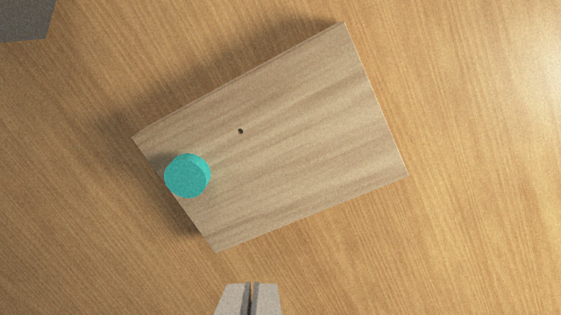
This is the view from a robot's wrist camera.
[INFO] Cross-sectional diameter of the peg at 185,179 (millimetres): 28 mm
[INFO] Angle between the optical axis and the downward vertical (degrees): 24°
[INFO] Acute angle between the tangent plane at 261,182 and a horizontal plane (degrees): 0°
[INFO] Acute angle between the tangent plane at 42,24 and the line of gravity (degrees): 0°
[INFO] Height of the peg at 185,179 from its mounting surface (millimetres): 11 mm
